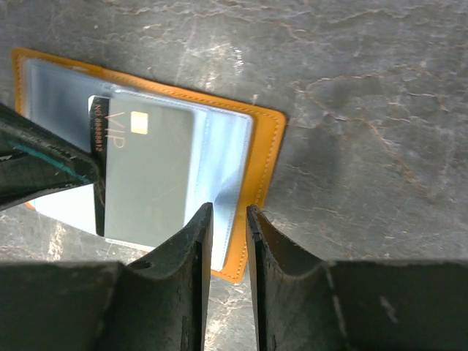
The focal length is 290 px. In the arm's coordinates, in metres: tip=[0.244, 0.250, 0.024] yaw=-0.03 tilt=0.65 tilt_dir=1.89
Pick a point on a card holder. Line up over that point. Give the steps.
Card holder: at (98, 80)
Where the gripper would land: (233, 203)
Error right in the image ~ -0.071 m
Error up in the image ~ 0.065 m
Image right, in the arm's axes = (cos(yaw), sin(yaw)) = (cos(-0.03), sin(-0.03)) = (1.000, -0.030)
Image up, in the arm's axes = (-sin(yaw), cos(yaw)) = (0.030, 1.000)
Move = error right * image right + error up * image up = -0.071 * (1.000, -0.030) + 0.065 * (0.030, 1.000) = (-0.069, 0.067) m
Target = tip + move = (0.244, 0.250) + (-0.069, 0.067) = (0.175, 0.317) m
Length of the move = sqrt((-0.069)**2 + 0.067**2) = 0.096 m
Lined up before the move (within 0.02 m)? 0.096 >= 0.02, so no
